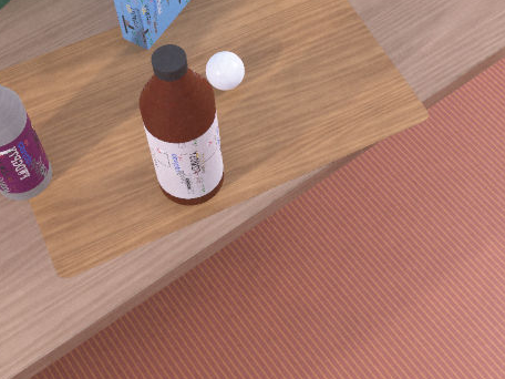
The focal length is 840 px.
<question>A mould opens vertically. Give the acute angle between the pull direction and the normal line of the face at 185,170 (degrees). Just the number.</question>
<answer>90</answer>
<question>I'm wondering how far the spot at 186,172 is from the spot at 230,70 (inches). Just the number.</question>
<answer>6.0</answer>
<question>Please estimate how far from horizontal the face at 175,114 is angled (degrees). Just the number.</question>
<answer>62</answer>
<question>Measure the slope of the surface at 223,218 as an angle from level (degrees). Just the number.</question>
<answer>0</answer>
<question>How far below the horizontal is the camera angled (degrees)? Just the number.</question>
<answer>61</answer>
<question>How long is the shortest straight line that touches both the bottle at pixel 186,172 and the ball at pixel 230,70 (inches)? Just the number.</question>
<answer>2.8</answer>
